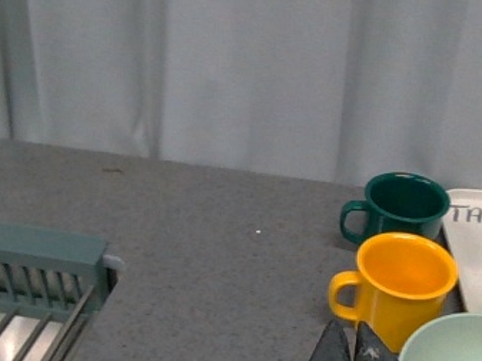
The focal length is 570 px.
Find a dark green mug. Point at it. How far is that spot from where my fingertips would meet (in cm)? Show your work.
Where the fingertips would meet: pixel (344, 339), depth ≈ 10.2 cm
Dark green mug: pixel (404, 202), depth ≈ 53.6 cm
Ahead = object depth - fingertip depth = 53.6 - 10.2 = 43.4 cm
Right of the fingertips ≈ 10.0 cm
Down from the fingertips ≈ -5.0 cm
Straight-line distance = √(ahead² + right² + down²) = √(43.4² + 10.0² + (-5.0)²) = 44.8 cm
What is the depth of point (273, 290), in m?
0.50
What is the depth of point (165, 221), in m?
0.58
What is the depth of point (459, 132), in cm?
58.9
